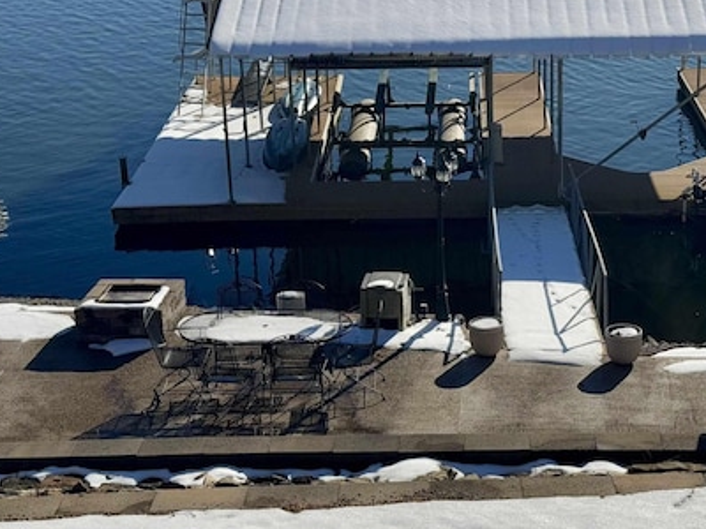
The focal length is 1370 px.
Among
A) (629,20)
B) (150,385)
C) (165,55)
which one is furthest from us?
(165,55)

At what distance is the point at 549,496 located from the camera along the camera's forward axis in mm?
11382

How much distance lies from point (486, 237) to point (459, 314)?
4.09m

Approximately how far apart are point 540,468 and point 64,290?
16.0 metres

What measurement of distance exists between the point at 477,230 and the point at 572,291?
21.0 ft

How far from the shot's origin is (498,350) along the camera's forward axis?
18.4 meters

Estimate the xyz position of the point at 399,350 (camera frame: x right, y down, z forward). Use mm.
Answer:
(637, 1164, 18632)

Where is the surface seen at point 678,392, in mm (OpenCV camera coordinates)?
(4059, 1598, 16923)

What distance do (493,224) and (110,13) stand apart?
29.4 m

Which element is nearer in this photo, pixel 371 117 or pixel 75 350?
pixel 75 350

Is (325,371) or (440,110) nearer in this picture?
(325,371)

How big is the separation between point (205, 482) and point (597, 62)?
32.9 meters

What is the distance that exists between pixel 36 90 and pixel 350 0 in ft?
54.8

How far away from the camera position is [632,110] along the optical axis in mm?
39142

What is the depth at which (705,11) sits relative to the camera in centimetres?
2723

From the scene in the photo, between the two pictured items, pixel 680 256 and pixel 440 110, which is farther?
pixel 440 110

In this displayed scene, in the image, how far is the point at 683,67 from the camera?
38834mm

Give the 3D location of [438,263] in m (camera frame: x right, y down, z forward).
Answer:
(1.72, -0.02, 27.56)

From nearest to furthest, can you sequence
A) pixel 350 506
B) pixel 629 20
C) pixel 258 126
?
pixel 350 506 → pixel 629 20 → pixel 258 126

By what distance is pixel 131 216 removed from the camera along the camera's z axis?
96.8 feet

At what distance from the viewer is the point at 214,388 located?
17370 millimetres

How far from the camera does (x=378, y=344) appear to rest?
1883 centimetres

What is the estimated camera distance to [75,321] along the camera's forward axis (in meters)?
19.7
